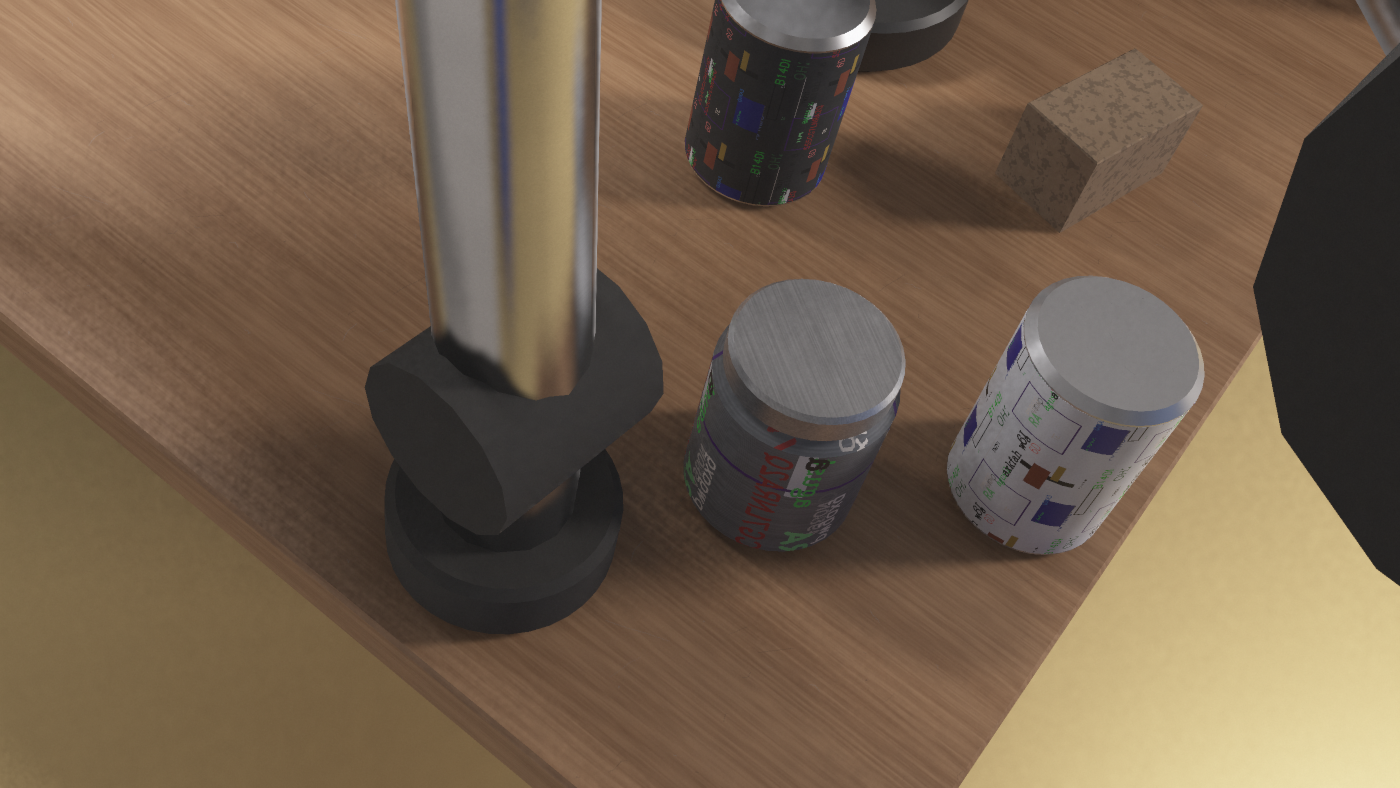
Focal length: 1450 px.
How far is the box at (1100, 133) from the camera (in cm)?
74.0
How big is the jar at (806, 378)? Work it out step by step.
Real size ≈ 11.5 cm
Opposite edges: (729, 537), (849, 290)
Size in the image = √((849 − 729)² + (537 − 290)²) = 275 px
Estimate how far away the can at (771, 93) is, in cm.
69.1
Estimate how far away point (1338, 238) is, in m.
0.121
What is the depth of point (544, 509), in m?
0.539
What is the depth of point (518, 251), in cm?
42.7
